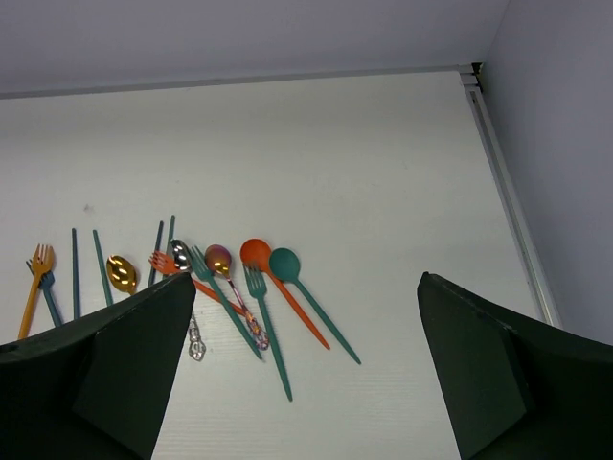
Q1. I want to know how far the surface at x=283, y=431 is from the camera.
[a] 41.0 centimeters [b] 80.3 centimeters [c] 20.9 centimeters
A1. a

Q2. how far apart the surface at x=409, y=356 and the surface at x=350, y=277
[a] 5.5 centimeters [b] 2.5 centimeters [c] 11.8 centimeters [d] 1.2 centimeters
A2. c

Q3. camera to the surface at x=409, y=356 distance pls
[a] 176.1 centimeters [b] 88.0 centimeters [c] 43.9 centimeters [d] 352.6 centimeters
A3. c

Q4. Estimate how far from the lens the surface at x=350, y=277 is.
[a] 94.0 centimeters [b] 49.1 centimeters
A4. b

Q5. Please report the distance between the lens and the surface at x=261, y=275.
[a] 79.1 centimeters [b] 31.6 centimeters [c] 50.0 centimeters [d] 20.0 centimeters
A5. c

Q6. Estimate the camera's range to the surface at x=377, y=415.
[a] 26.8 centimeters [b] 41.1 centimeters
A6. b

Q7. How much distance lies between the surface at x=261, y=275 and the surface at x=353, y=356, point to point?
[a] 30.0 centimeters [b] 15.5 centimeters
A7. b

